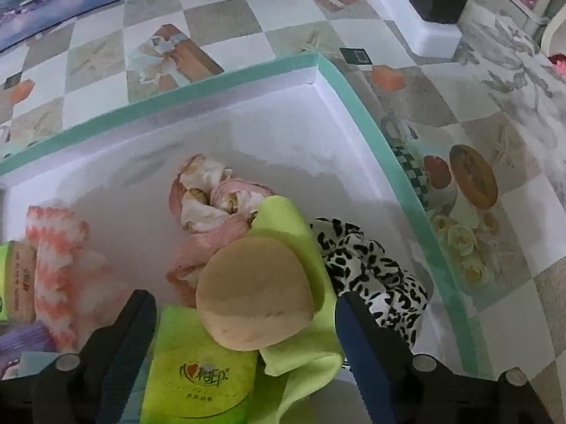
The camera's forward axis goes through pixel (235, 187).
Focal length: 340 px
where is the green tissue pack relative to the camera? answer as x, y, z in centimetres, using x forward, y left, z up.
[12.9, 1.9, -7.9]
Tell me the coordinates of the round tan sponge in the camera's frame of reference, where the axes are x forward, y left, z up, in centimetres.
[13.5, -0.6, -4.0]
What are the camera-frame x, y, z coordinates of the white power strip, in centimetres? The axes are x forward, y left, z up.
[24.1, -17.0, 15.0]
